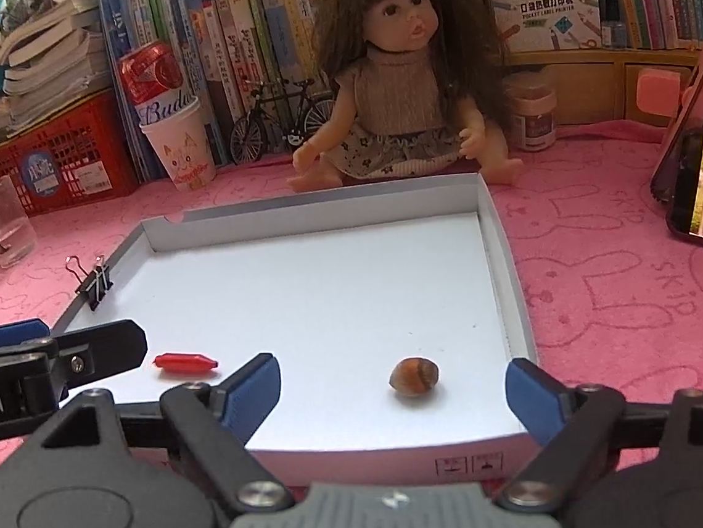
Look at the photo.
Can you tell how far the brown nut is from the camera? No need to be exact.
approx. 8in

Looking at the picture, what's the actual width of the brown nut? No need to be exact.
approx. 1in

